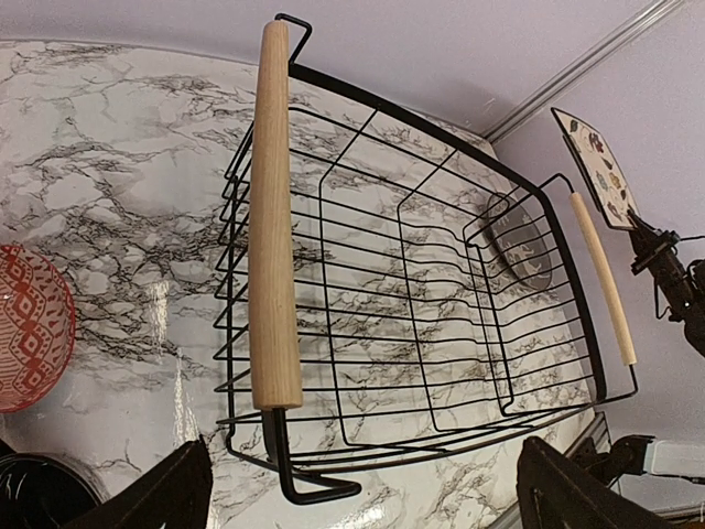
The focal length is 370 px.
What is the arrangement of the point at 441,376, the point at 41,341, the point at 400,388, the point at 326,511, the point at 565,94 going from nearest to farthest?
the point at 41,341 < the point at 326,511 < the point at 400,388 < the point at 441,376 < the point at 565,94

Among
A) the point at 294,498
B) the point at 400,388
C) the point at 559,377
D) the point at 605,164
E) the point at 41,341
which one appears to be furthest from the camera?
the point at 559,377

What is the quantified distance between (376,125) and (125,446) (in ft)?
1.86

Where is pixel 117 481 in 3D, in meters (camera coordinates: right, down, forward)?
(-0.185, 0.160, 0.211)

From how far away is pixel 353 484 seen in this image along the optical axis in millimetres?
126

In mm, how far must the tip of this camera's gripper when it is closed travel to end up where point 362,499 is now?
282

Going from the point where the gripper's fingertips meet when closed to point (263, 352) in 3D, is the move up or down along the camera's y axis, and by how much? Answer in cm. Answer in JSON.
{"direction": "up", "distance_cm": 2.5}

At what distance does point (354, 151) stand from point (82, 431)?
479 millimetres

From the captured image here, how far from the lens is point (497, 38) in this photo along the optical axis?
57.0 centimetres

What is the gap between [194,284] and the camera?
12.48 inches

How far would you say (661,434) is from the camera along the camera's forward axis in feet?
1.84

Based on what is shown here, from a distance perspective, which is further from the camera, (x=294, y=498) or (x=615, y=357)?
(x=615, y=357)

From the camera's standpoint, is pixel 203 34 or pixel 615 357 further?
pixel 615 357

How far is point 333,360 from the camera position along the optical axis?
1.179 feet

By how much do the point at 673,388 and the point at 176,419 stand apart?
857mm

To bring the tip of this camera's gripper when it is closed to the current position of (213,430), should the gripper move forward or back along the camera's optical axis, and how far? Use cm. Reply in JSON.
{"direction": "forward", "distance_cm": 18.1}

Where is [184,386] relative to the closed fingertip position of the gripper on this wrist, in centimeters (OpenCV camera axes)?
(-14.6, 4.2, 18.3)

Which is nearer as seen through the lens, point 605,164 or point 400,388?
point 400,388

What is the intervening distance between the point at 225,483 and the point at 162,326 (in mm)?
142

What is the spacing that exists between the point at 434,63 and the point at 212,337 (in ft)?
1.98

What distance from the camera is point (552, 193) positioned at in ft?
2.57

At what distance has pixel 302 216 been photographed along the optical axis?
0.42 meters

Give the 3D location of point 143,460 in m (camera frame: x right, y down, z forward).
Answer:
(-0.168, 0.146, 0.230)

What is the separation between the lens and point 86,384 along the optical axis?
8.98 inches

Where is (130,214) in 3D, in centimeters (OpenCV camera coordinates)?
(-21.7, -5.4, 30.4)

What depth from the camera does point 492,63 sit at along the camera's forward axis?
0.64 meters

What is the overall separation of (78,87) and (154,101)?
0.10 m
